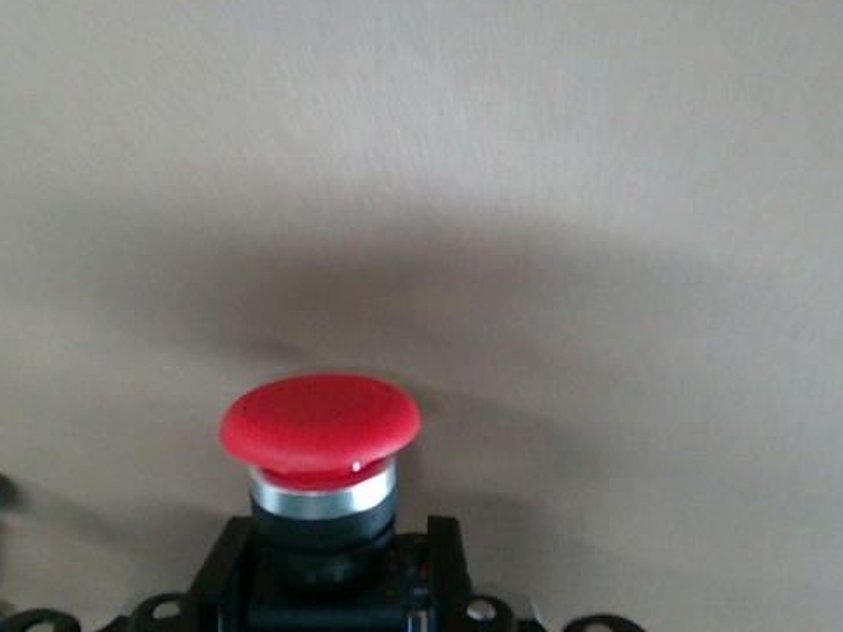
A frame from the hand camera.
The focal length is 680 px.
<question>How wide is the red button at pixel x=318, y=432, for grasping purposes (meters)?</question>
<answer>Close to 0.038 meters.</answer>
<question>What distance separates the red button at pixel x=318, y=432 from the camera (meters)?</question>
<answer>0.126 meters or so.</answer>
